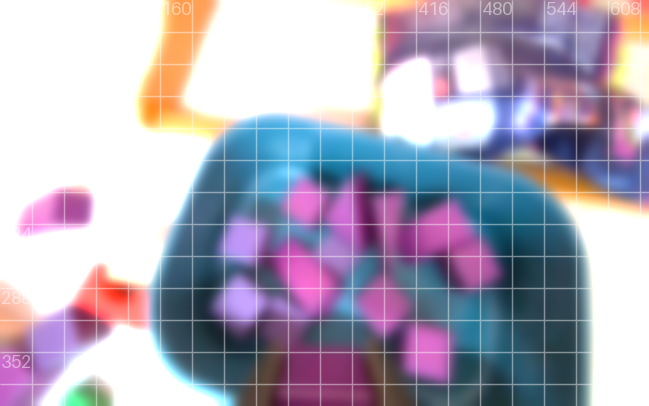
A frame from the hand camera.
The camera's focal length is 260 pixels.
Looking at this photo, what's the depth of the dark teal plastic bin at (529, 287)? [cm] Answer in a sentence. The dark teal plastic bin at (529, 287) is at a depth of 17.9 centimeters.
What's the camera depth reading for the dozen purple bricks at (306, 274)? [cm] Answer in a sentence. The range from the camera to the dozen purple bricks at (306, 274) is 19.3 centimeters.
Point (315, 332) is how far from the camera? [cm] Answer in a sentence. In camera coordinates, point (315, 332) has a depth of 20.1 centimeters.
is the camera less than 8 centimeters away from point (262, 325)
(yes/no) no
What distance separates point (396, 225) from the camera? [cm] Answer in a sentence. The distance from the camera to point (396, 225) is 19.4 centimeters.
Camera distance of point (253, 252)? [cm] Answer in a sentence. From where the picture was taken, point (253, 252) is about 18.9 centimeters away.
